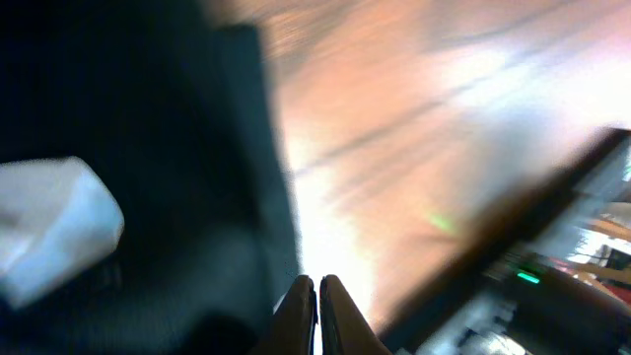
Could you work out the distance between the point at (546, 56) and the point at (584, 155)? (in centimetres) 14.4cm
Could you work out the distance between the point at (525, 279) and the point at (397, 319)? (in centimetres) 9.7cm
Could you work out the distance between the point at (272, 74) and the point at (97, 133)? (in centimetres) 6.5cm
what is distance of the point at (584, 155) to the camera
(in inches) 12.0in
